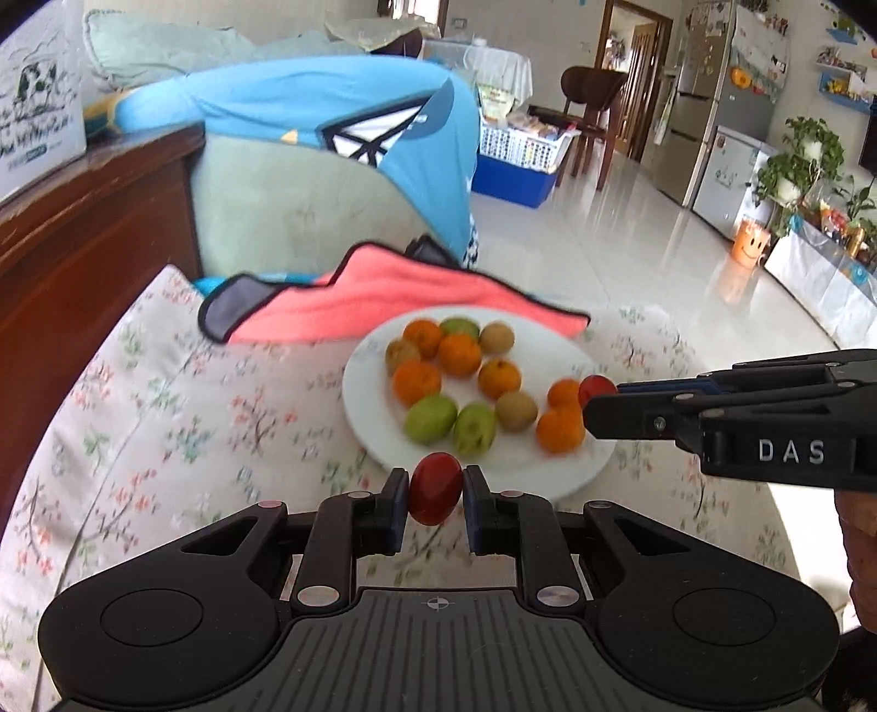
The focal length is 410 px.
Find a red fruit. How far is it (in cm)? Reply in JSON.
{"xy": [436, 488], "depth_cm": 12.8}
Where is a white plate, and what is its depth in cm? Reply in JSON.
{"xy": [379, 433], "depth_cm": 25.7}
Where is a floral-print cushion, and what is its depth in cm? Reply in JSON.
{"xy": [192, 417], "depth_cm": 26.1}
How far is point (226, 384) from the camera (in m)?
0.29
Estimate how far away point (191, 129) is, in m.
0.30
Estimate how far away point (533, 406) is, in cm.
27.2
